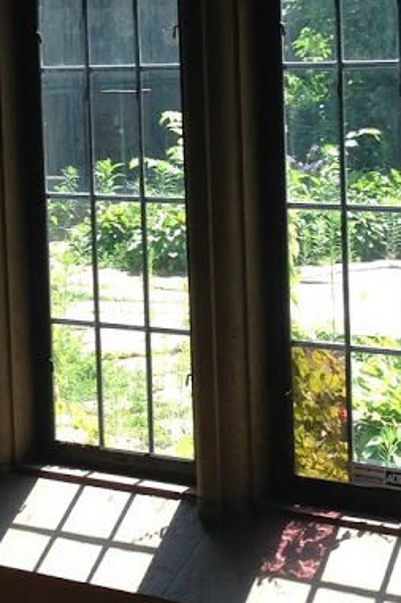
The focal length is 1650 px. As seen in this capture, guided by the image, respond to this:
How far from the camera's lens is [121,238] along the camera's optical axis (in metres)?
4.73

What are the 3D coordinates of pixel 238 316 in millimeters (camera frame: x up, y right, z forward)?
(-40, 102, 4426)

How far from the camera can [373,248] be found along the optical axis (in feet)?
14.1

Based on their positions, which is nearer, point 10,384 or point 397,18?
point 397,18

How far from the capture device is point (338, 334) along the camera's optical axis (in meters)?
4.40

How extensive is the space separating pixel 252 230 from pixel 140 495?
0.85m

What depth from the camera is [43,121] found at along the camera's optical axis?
485cm

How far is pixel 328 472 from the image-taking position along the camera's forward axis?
447 centimetres

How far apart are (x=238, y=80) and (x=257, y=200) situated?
0.33 meters

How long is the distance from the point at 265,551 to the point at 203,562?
0.55ft

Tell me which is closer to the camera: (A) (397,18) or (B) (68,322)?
(A) (397,18)

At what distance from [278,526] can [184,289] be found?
703 millimetres

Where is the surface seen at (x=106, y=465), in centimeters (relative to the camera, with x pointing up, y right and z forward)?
(-48, -28, 487)

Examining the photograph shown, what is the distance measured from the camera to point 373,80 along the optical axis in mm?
4201

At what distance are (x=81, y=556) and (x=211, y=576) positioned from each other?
43cm

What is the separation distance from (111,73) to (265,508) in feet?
4.24

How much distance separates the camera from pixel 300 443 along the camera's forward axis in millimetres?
4505

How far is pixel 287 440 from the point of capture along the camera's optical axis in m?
4.51

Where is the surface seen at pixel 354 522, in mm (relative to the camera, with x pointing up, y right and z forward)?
(-577, 401, 4360)

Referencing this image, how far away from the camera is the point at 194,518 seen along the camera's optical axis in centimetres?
456
